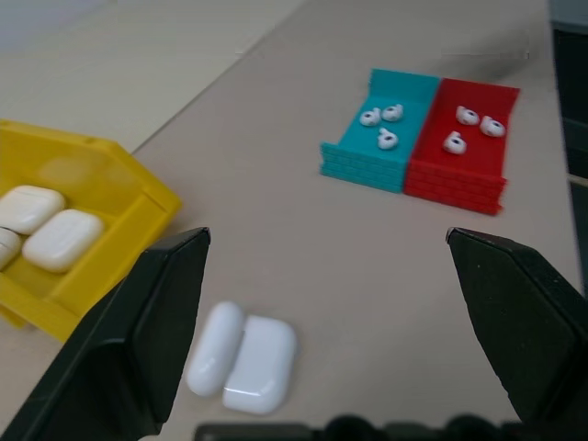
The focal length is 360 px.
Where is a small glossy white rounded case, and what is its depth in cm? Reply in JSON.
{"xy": [60, 243], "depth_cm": 25.3}
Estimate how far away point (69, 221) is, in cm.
26.5
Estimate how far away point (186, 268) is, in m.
0.080
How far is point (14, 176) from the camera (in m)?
0.291
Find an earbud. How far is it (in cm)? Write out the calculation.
Position in the image: (466, 117)
Edges: (456, 112), (477, 122)
Apparent span = sqrt((477 - 456)^2 + (122 - 112)^2) = 23 px
True span ≈ 2.1 cm
Depth = focal length * true span / apparent span = 360 * 2.1 / 23 = 32.9 cm
